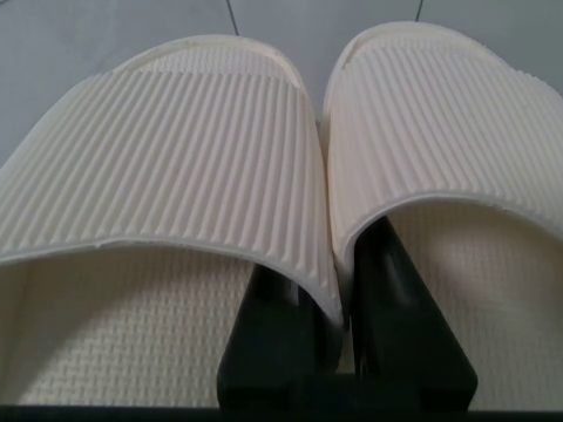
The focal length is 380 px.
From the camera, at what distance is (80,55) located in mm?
913

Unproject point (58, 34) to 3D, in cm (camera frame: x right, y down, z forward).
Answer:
(-54.4, -43.1, 94.5)

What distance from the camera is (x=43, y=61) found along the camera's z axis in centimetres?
92.2

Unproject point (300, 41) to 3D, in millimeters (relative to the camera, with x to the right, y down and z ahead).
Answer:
(25, -220, 492)

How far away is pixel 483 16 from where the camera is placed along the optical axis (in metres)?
0.369

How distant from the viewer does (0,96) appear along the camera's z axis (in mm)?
910

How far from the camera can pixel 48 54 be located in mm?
929

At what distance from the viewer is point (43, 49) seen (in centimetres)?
93.5

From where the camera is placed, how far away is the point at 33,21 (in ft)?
3.181

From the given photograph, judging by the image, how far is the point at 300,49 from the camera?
1.655ft

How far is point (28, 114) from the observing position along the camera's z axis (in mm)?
877
